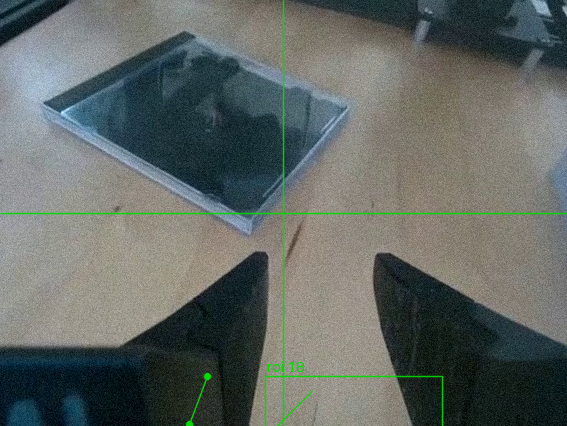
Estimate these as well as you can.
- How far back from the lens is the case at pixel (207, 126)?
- 239 millimetres
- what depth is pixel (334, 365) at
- 155 millimetres
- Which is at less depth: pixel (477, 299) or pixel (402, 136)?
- pixel (477, 299)
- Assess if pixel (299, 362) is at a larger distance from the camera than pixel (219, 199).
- nope
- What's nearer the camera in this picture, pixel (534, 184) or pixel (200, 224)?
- pixel (200, 224)
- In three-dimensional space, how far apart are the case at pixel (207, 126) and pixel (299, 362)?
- 152 millimetres
